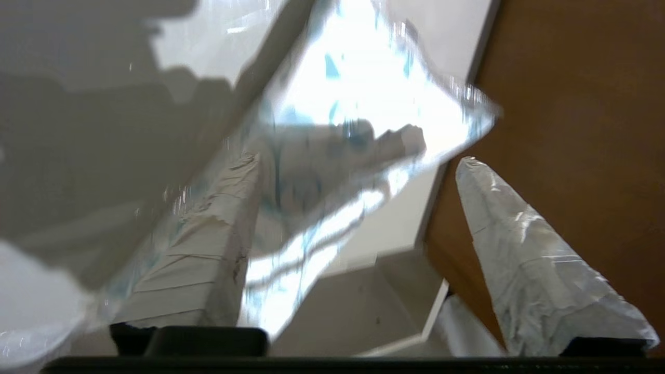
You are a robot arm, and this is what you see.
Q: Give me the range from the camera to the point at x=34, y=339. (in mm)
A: 356 mm
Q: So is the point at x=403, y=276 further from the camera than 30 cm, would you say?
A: yes
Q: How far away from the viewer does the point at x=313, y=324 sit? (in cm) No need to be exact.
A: 51 cm
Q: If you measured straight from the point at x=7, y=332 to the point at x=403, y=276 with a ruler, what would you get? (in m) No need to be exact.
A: 0.49 m
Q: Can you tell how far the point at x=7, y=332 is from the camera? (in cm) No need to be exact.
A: 34 cm
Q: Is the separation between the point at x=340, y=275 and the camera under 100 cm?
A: yes
